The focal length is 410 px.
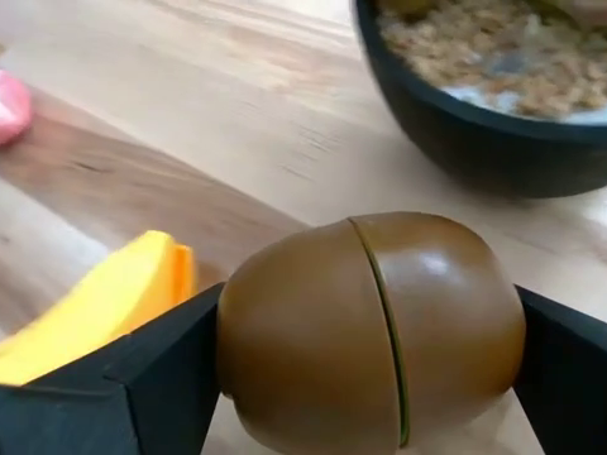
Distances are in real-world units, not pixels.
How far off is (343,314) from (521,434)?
73 millimetres

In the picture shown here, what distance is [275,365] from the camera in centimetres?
7.6

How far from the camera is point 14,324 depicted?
0.509ft

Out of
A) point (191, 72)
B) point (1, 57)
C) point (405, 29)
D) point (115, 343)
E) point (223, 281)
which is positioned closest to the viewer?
point (115, 343)

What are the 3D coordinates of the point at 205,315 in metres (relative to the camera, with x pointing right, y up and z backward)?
(-0.020, -0.018, -0.086)

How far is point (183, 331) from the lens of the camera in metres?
0.08

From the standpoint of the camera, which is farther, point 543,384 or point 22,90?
point 22,90

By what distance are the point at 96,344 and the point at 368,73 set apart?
0.14 metres

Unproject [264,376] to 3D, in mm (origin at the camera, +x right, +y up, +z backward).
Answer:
(-7, -28, -77)

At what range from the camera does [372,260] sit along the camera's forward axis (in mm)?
79

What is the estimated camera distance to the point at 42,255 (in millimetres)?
165

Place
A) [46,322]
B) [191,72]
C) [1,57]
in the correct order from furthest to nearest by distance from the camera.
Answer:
[1,57] → [191,72] → [46,322]

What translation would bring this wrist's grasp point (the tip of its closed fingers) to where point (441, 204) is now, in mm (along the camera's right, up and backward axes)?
(30, 27, -29)

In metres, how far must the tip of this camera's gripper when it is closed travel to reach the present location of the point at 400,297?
0.03

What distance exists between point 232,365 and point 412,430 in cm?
3.7

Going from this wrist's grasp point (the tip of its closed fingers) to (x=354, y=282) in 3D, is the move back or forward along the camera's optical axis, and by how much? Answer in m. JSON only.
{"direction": "back", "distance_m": 0.031}

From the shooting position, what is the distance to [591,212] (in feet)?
0.41

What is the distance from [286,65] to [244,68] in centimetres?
1.9

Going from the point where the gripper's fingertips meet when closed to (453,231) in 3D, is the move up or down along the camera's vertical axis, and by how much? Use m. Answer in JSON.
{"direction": "up", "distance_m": 0.018}

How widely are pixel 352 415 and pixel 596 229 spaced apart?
4.01 inches

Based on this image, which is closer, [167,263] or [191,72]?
[167,263]

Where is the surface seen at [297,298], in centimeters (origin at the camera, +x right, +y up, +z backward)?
(-0.1, -1.3, -7.8)

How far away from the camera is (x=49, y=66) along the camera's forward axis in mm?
211

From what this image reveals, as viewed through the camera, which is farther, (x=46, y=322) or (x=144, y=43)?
(x=144, y=43)

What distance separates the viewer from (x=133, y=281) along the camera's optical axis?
12.2cm

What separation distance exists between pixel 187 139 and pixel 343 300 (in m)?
0.12

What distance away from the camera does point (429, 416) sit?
7.6cm
